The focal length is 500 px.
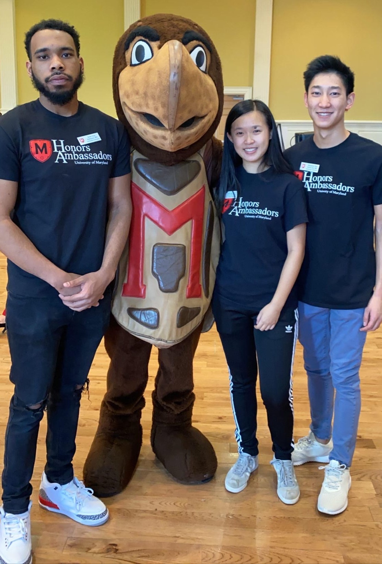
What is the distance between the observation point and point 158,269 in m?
1.53

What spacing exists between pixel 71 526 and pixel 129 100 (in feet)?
4.23

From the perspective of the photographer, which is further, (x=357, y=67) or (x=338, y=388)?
(x=357, y=67)

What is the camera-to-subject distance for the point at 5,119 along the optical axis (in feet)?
4.00

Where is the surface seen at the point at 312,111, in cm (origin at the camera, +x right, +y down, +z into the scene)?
(36, -50, 147)

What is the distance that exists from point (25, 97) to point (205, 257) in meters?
6.40

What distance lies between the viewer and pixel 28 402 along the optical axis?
1.33 m

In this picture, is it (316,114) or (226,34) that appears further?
(226,34)

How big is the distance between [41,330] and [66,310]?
0.27 ft

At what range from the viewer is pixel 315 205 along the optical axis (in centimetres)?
148

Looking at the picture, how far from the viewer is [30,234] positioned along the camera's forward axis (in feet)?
4.19

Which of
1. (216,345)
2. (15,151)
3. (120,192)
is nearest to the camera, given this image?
(15,151)

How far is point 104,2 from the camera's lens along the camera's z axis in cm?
650

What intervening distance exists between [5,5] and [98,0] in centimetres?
124

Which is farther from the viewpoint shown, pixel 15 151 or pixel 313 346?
pixel 313 346

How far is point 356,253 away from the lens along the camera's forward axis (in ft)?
4.91

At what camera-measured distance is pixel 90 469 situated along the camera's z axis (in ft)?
5.42

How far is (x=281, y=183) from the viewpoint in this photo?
1.45 meters

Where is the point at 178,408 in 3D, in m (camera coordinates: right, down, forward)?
(-0.04, 0.47, 1.82)

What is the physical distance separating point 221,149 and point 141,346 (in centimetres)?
73

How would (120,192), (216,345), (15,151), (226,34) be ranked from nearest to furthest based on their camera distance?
(15,151), (120,192), (216,345), (226,34)

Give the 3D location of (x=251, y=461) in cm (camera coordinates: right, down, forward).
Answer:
(21, 63, 173)

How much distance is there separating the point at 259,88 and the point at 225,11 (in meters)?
1.05
